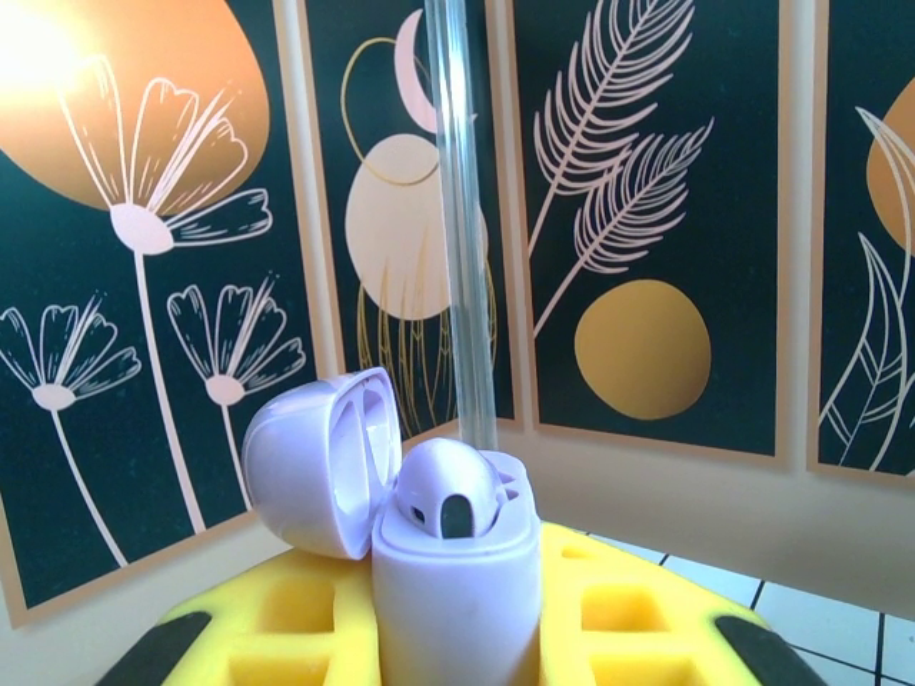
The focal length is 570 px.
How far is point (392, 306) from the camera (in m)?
0.755
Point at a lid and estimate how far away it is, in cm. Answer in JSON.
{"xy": [322, 456], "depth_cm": 6.4}
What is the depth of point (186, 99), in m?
0.530
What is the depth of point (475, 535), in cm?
6.2
